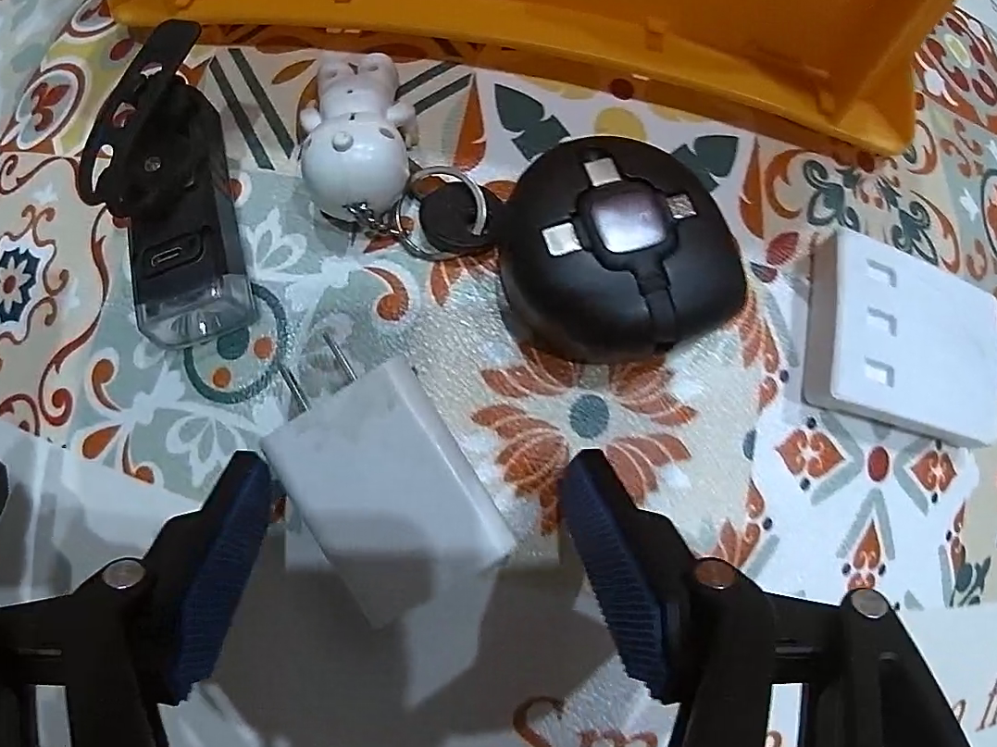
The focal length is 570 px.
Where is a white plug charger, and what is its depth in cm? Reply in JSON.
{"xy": [392, 492], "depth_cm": 10.8}
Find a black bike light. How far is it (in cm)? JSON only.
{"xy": [180, 223], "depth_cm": 13.2}
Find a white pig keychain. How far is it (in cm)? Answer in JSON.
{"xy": [357, 143], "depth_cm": 12.5}
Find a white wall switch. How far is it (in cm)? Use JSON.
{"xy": [901, 337], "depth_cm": 11.1}
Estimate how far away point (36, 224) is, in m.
0.163
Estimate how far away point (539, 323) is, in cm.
12.4
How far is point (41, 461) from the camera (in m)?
0.139
